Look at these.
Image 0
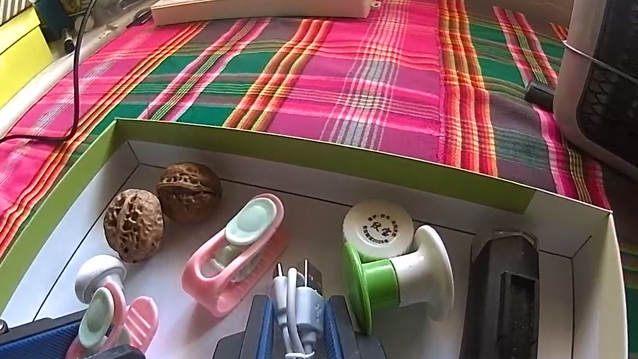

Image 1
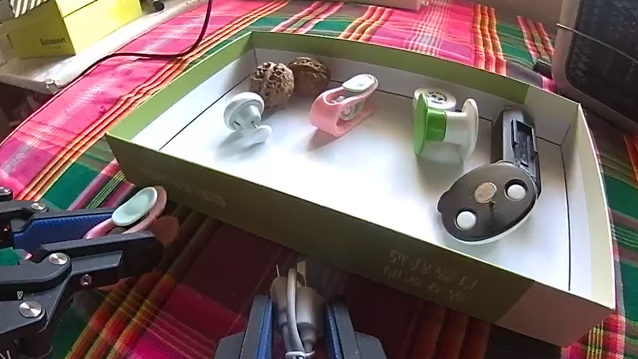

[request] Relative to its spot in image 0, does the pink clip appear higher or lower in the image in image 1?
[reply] higher
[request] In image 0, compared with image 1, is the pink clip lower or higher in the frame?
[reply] lower
